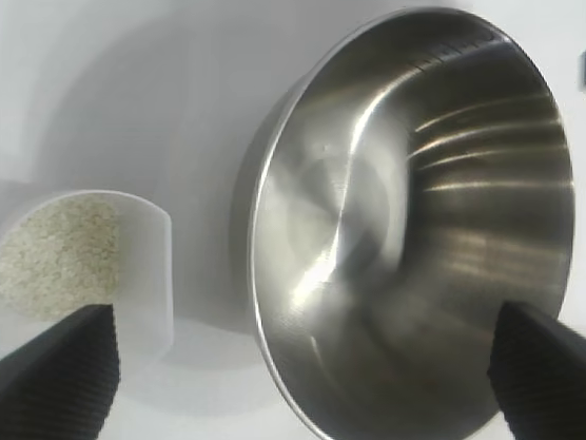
Not the pixel distance, the real one: how far is the surface at x=308, y=203 from the surface at x=95, y=241? Answer in inches.

Approx. 5.0 inches.

Give me the range from the camera to the surface at x=201, y=6. Answer in inches.

Approx. 11.7 inches.

Please report the distance between the lens and the surface at x=257, y=33. Answer in inches.

Approx. 12.4 inches.

Estimate the distance from the camera to the surface at x=414, y=330. Answer in inches.

Approx. 13.2 inches.

Distance of the surface at x=310, y=118 relative to the surface at x=201, y=6? Answer in inches.

Approx. 3.4 inches.

Find out if the surface at x=308, y=203 is farther than 20 inches from the camera

No.

